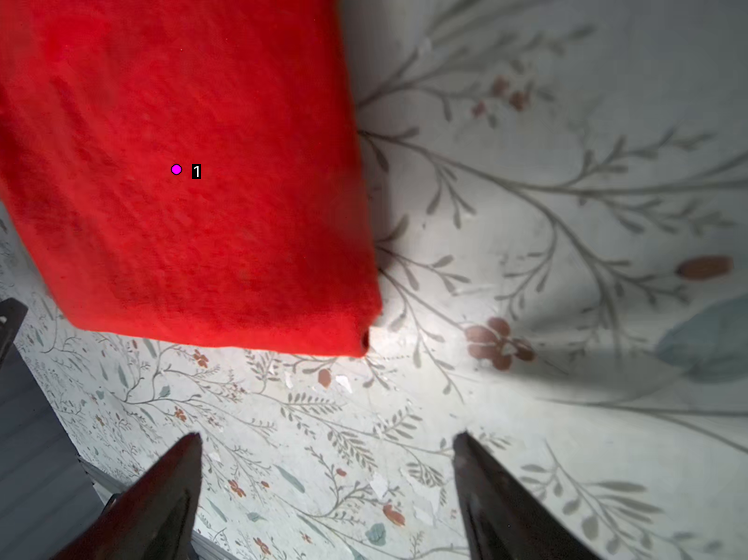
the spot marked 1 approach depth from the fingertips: 64 mm
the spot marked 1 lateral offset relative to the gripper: left: 57 mm
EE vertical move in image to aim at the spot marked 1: up
